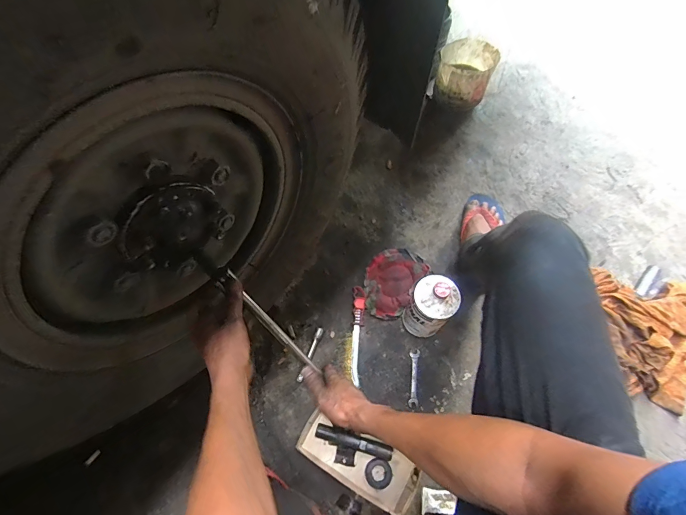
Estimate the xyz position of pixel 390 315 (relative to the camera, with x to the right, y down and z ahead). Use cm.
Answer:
(10.9, 13.4, 80.8)

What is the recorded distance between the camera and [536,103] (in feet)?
3.563

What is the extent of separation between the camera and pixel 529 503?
314 mm

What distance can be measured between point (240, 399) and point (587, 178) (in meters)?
1.050

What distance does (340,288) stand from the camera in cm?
84.6

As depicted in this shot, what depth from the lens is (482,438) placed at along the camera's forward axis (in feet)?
1.188

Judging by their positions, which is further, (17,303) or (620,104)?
(620,104)

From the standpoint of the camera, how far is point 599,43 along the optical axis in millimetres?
872

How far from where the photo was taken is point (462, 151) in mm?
1015

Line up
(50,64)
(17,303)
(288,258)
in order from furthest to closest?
1. (288,258)
2. (17,303)
3. (50,64)

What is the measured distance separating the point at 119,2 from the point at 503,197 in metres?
0.939

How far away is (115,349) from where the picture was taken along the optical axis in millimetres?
471

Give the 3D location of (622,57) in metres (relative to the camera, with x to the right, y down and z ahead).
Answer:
(0.666, -0.476, 0.828)

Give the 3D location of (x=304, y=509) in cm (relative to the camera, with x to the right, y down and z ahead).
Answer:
(-6.7, 44.5, 61.5)

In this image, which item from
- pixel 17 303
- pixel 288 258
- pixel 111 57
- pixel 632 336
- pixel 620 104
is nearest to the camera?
pixel 111 57

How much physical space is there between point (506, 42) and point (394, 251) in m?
0.889

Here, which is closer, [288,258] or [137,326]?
[137,326]

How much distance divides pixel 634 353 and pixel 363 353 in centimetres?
56.9

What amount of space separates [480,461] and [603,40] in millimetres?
1016

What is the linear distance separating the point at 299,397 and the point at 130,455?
1.176 ft

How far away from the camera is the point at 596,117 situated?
1.072 m

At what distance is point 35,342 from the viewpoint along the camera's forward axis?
375mm

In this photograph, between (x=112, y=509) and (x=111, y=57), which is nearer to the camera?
(x=111, y=57)
